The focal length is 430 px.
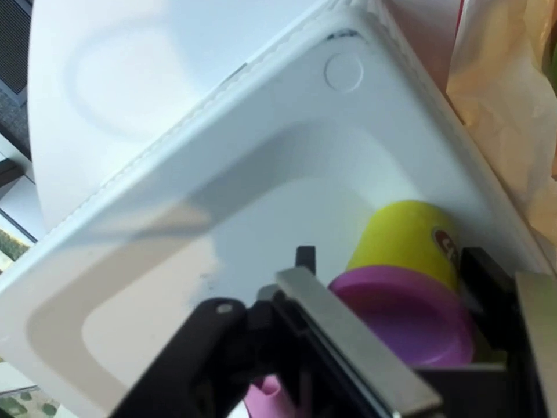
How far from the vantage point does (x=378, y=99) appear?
0.491 ft

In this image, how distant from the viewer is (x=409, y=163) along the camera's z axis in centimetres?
15.9

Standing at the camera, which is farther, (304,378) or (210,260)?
(210,260)

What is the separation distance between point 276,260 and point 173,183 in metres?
0.058

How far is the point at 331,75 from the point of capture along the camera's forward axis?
0.489 ft

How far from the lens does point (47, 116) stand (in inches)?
14.42

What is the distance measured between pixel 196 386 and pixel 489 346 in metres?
0.098

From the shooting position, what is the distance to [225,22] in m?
0.304

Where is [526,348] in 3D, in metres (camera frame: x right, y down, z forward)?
(0.058, 0.033, 0.096)

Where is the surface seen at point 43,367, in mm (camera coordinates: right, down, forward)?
(-132, 90, 252)

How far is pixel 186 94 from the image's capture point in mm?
334

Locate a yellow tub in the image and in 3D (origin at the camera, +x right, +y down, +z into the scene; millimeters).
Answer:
(407, 235), at (45, 9, 144)

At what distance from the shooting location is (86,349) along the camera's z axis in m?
0.248

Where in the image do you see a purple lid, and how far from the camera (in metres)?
(404, 316), 0.127 metres

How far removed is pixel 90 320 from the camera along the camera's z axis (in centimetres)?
23.6

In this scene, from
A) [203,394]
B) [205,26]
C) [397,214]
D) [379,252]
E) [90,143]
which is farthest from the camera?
[90,143]

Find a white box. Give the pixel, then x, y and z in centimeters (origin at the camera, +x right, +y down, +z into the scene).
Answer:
[282,226], at (0.2, 0.8, 18.9)

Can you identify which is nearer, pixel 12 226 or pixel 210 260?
pixel 210 260

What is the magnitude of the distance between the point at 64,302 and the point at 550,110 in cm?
27.4

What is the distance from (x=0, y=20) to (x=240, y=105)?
1295 mm
